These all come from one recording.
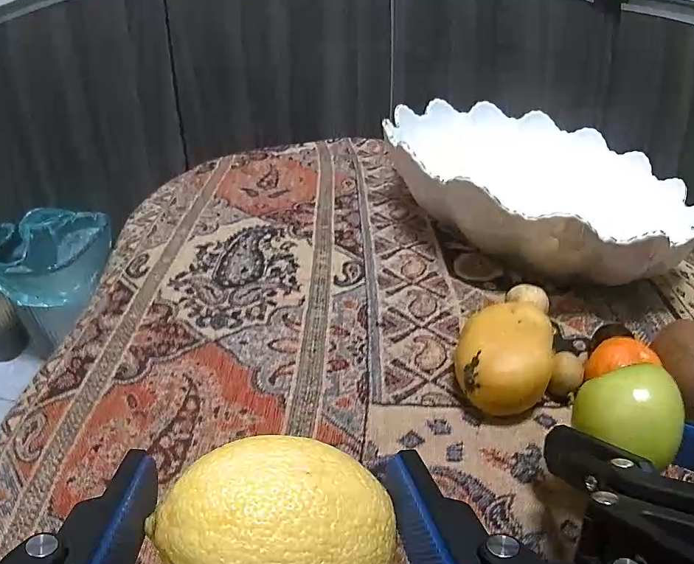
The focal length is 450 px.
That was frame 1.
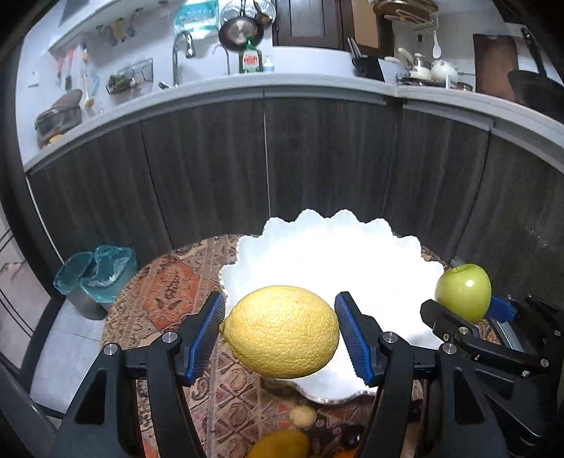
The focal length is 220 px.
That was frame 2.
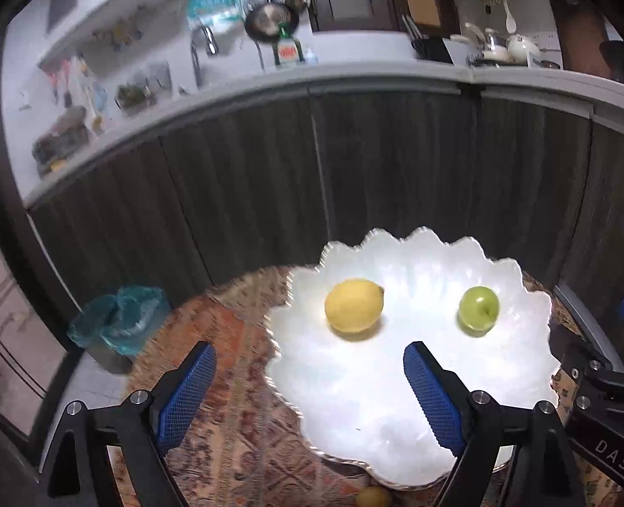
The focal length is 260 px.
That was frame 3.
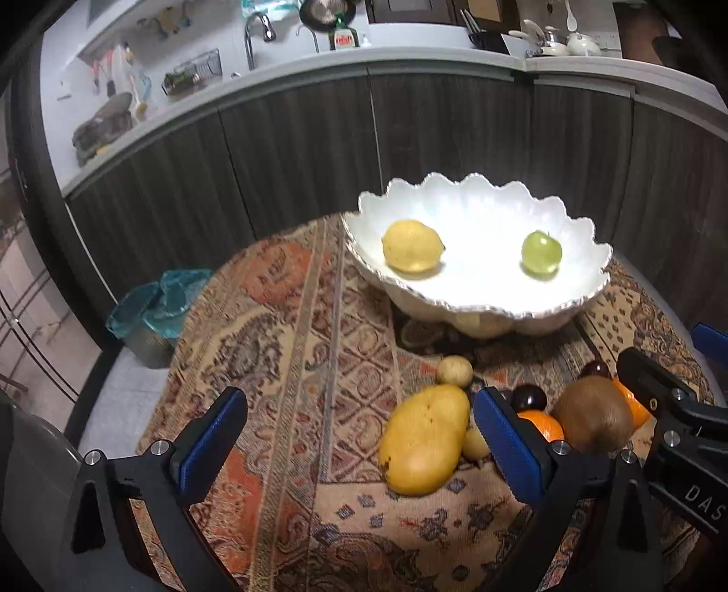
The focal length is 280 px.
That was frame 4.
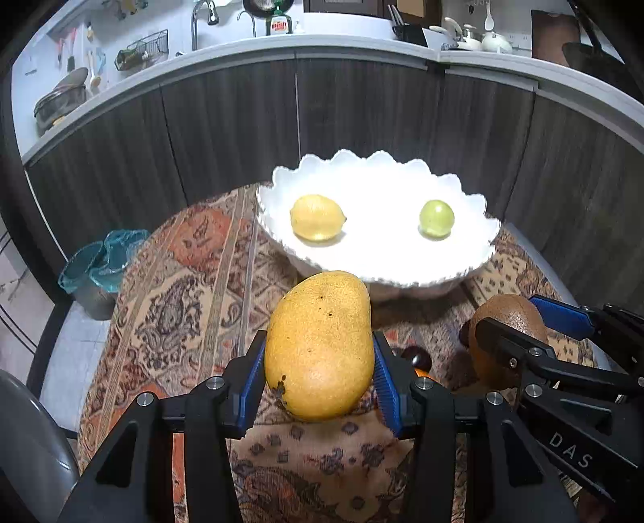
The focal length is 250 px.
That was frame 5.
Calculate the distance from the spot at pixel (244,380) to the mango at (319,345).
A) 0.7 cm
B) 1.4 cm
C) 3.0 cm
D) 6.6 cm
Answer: C)
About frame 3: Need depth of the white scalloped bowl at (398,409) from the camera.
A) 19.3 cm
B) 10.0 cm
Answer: A)
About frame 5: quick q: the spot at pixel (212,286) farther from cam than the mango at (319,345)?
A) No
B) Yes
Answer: B)
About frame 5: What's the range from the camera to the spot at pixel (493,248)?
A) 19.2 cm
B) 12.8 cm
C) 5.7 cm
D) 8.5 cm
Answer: A)
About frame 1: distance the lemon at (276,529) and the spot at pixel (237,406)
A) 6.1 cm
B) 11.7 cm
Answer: B)
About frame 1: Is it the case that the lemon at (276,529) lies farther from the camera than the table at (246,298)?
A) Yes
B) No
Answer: B)
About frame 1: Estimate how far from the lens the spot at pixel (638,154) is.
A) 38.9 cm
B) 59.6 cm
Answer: A)
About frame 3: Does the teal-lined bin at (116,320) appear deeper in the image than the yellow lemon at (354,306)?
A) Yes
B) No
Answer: A)
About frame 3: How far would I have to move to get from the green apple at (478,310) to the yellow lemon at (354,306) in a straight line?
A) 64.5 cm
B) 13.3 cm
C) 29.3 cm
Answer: B)
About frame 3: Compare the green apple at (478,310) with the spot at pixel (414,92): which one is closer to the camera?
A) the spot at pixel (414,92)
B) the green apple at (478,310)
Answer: B)
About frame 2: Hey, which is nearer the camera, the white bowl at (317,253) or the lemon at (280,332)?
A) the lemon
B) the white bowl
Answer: A)
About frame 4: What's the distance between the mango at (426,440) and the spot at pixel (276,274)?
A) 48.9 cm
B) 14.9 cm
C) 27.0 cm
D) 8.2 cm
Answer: C)
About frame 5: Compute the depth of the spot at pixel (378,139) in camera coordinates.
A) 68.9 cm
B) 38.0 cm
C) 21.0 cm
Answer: A)
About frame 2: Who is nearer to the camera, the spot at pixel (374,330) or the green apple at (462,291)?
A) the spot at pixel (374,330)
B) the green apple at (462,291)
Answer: A)
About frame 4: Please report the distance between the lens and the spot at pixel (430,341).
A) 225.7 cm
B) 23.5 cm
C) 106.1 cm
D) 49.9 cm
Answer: B)
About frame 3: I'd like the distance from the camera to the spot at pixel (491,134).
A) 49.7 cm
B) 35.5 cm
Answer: A)
